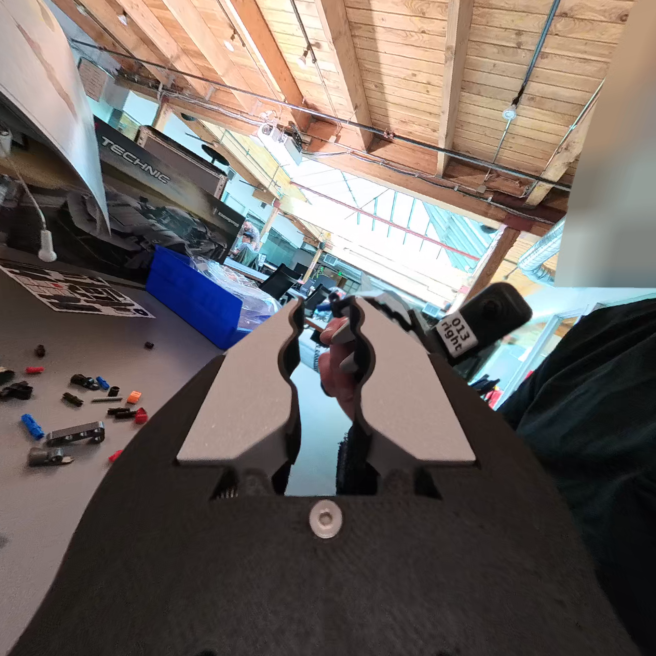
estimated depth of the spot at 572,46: 2.09 m.
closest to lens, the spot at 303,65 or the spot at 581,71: The spot at 581,71.
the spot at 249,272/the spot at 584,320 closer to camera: The spot at 584,320.
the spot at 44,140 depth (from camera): 0.22 m.
